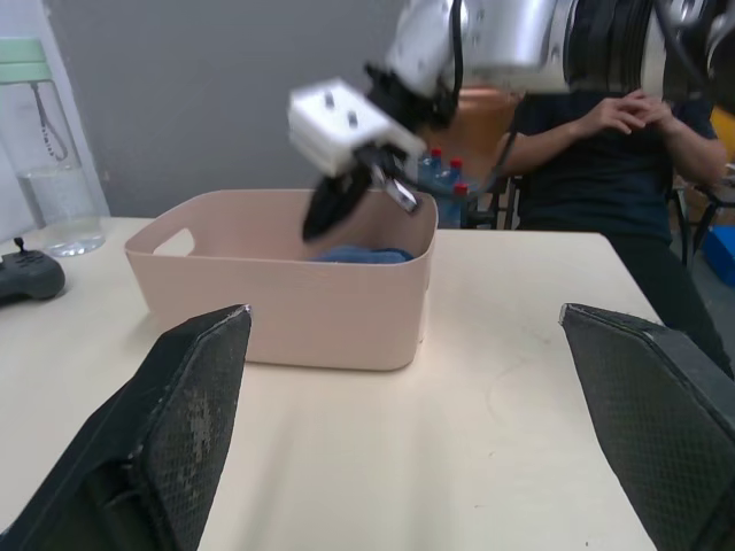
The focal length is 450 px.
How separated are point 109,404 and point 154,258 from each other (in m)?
0.282

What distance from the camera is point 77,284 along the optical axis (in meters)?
0.522

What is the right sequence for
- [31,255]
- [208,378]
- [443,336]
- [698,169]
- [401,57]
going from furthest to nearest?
[698,169] > [31,255] > [443,336] > [401,57] > [208,378]

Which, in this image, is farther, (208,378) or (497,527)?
(497,527)

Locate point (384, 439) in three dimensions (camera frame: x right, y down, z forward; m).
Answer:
(0.011, 0.104, 0.286)

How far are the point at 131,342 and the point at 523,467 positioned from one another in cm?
33.3

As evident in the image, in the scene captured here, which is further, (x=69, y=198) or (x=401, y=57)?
(x=69, y=198)

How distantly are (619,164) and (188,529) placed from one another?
1.172 metres

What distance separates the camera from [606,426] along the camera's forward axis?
0.085 m

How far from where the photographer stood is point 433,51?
0.290 meters

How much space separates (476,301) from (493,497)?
20.8 cm

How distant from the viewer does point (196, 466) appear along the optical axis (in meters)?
0.069

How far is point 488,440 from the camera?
28.0cm

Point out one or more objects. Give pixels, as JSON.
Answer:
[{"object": "person", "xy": [609, 150]}]

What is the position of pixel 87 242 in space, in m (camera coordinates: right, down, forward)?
(-0.365, -0.040, 0.593)

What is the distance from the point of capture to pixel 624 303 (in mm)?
414

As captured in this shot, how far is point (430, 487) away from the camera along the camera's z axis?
0.827ft

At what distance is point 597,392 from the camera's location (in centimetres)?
8.8
